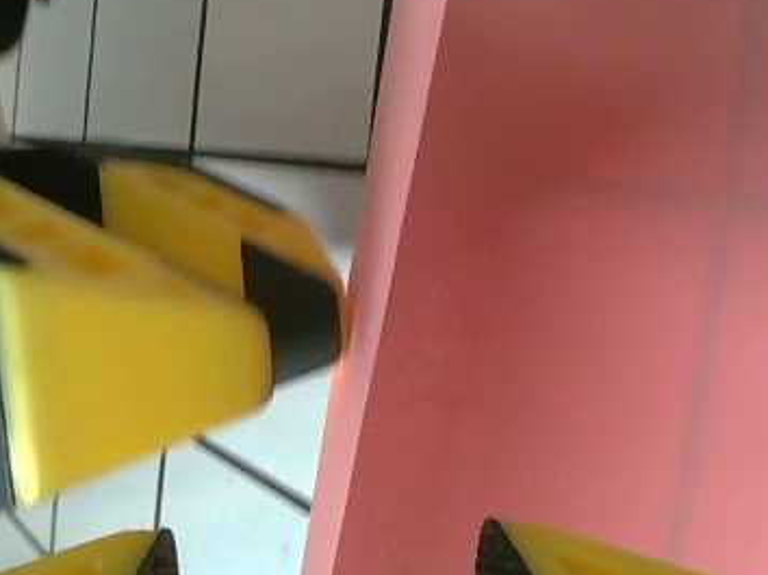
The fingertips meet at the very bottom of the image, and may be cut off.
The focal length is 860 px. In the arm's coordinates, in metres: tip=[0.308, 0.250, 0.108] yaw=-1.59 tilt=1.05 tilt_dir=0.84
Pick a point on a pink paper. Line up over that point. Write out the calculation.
Pink paper: at (684, 320)
Spot straight below the gripper: (757, 489)
Error right in the image ≈ -0.011 m
Error up in the image ≈ 0.030 m
Image right, in the arm's axes = (cos(yaw), sin(yaw)) = (cos(-1.59), sin(-1.59)) = (-0.019, -1.000)
Image up, in the arm's axes = (-sin(yaw), cos(yaw)) = (1.000, -0.019)
Move = error right · image right + error up · image up = -0.011 · (-0.019, -1.000) + 0.030 · (1.000, -0.019) = (0.030, 0.010) m
Target = tip + move = (0.308, 0.250) + (0.030, 0.010) = (0.338, 0.260) m
Distance to move = √(0.030² + 0.010²) = 0.032 m
Already lined up (within 0.02 m)? 0.032 ≥ 0.02, so no
